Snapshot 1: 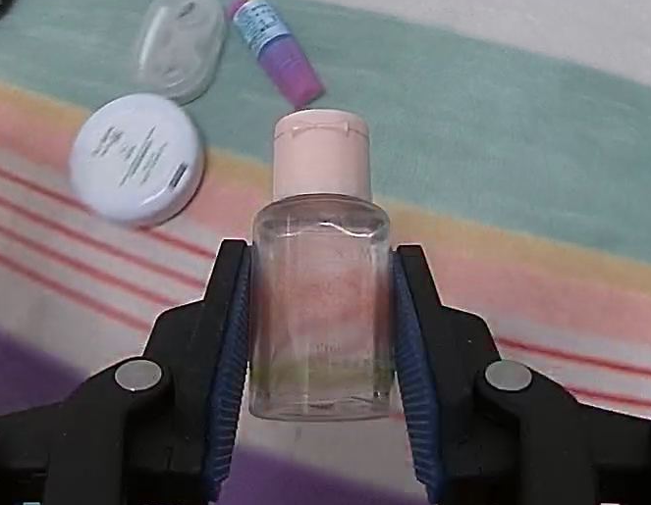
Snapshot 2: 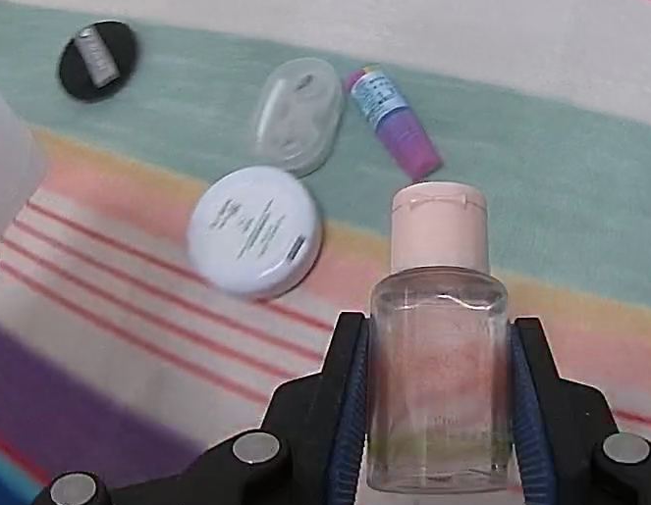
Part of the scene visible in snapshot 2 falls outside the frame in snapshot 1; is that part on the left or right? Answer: left
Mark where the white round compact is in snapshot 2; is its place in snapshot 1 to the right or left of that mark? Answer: left
